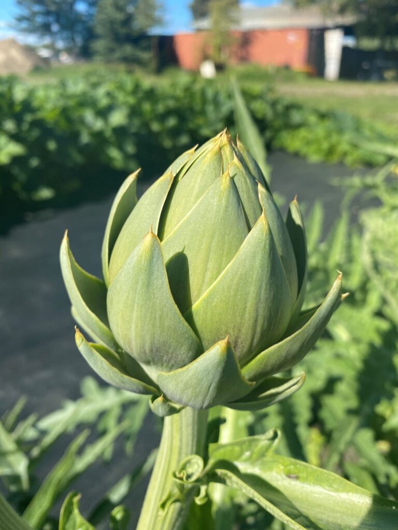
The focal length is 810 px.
Operator: check: width of the artichoke < 0.06 meters? (Y/N)
Robot: N
